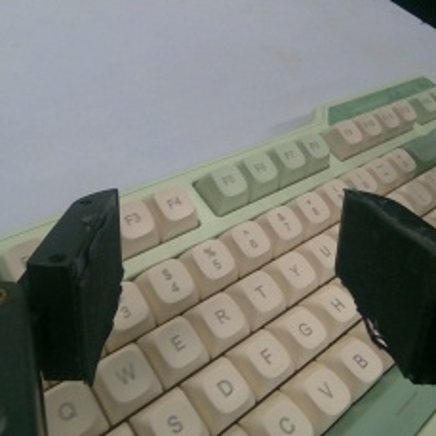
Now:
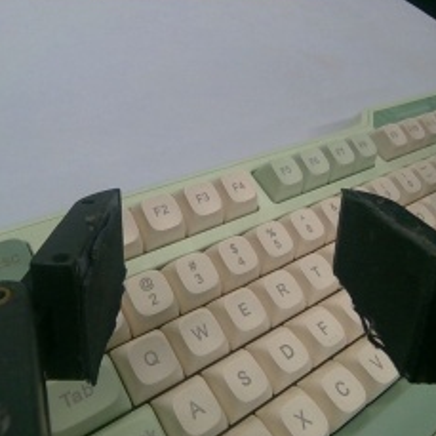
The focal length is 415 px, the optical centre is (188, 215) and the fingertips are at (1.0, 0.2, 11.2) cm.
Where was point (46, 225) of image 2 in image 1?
out of view
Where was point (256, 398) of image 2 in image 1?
[238, 408]
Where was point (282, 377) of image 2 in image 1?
[264, 383]
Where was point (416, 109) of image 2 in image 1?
[373, 102]
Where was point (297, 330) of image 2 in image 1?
[278, 332]
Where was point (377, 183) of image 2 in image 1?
[330, 186]
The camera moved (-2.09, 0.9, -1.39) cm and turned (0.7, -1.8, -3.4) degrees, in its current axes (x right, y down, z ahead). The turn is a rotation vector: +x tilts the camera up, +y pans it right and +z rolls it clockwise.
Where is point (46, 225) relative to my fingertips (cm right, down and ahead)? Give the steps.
Same point in image 1: out of view, so can't triangulate
Estimated depth ≈ 14.7 cm
Right of the camera = (x - centre x) × depth / focal length = (46 - 188) × 14.7 / 415 = -5.0 cm
Down from the camera = (y - centre y) × depth / focal length = (225 - 215) × 14.7 / 415 = 0.4 cm
From the fingertips = (right, down, depth) - fingertips = (-5.0, 0.4, 14.7) - (1.0, 0.2, 11.2) = (-6.0, 0.2, 3.5) cm
Would the fingertips close on that exact spot? no
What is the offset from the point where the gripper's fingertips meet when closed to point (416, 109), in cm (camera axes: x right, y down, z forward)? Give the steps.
Same point in image 1: (373, 102)
Lens distortion: small
Corrected for the turn = (373, 102) rotated by (-0.7, 1.8, 3.4) degrees = (395, 117)
Parallax in x = 395 - 416 = -21 px
Pixels from centre = 395 - 188 = 207 px
Depth = (focal length × move right - pixels from centre × move ahead) / parallax = (415 × (-2.09) - 207 × (-1.39)) / (-21) = (-867.35 - (-287.73)) / (-21) = -579.62 / (-21) = 27.6 cm
Right of the camera = (x - centre x) × depth / focal length = (416 - 188) × 27.6 / 415 = 15.2 cm
Down from the camera = (y - centre y) × depth / focal length = (109 - 215) × 27.6 / 415 = -7.0 cm
From the fingertips = (right, down, depth) - fingertips = (15.2, -7.0, 27.6) - (1.0, 0.2, 11.2) = (14.2, -7.2, 16.4) cm
Would the fingertips close on that exact spot? no
